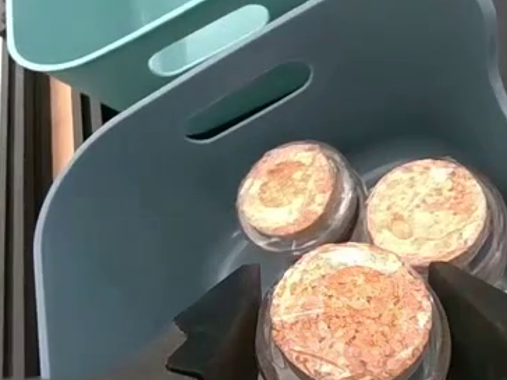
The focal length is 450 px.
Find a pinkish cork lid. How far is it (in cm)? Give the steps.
Pixel: (353, 309)
Endpoints: (270, 317), (432, 317)
Span in the image = 432 - 270 = 162 px
True span ≈ 3.0 cm
Depth = focal length × true span / span in the image = 450 × 3.0 / 162 = 8.3 cm
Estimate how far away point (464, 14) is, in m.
0.117
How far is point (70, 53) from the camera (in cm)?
19.9
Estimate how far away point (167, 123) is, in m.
0.145
